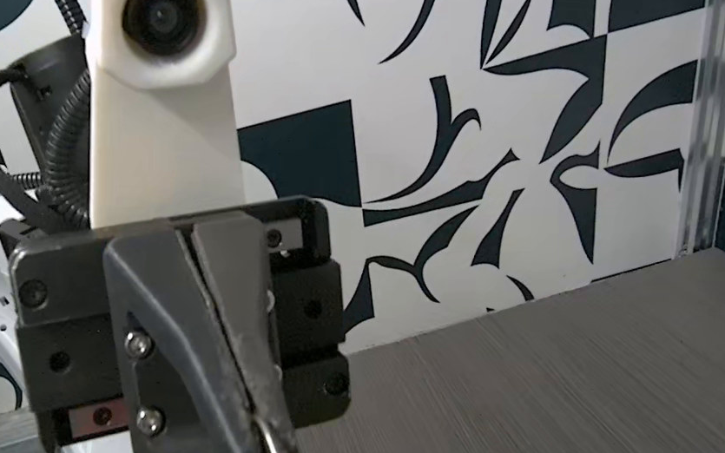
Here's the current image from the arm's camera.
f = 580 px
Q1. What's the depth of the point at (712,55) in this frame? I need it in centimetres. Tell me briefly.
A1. About 85 centimetres from the camera.

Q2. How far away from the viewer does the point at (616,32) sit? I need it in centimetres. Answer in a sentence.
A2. That's 80 centimetres.

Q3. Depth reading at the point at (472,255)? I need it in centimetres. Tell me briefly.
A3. 86 centimetres.

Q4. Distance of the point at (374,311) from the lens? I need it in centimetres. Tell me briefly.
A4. 85 centimetres from the camera.

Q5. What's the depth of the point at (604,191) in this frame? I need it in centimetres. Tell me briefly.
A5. Close to 89 centimetres.

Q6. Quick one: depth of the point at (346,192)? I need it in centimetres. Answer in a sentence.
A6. The depth is 76 centimetres.

